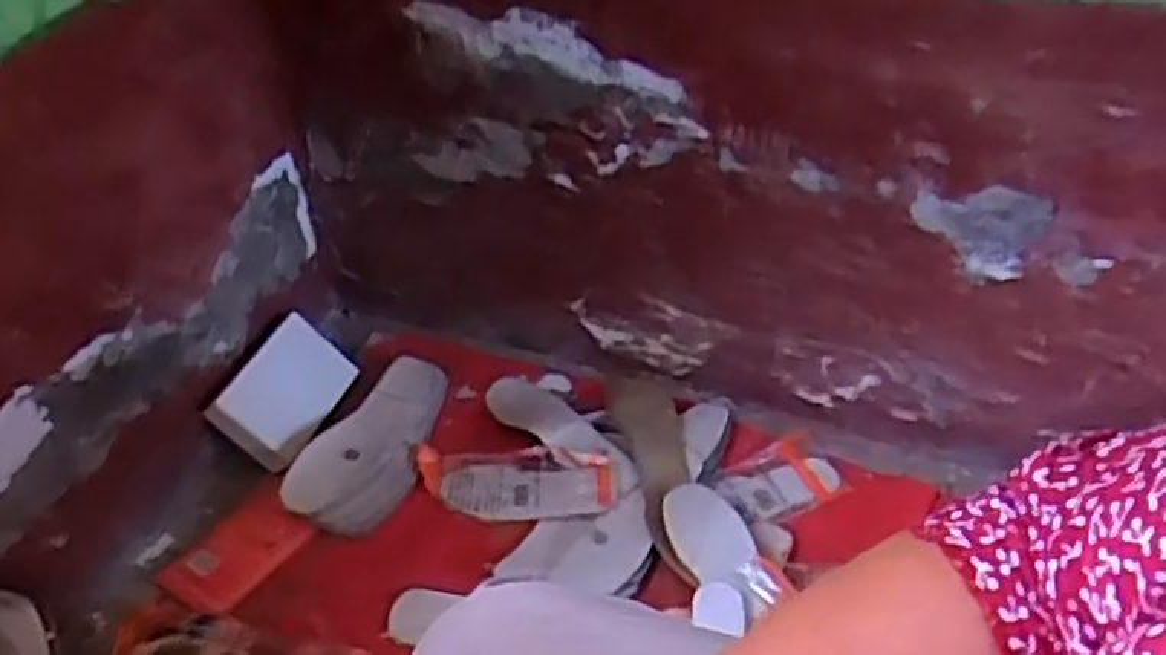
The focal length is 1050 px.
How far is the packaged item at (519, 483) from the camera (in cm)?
109.0
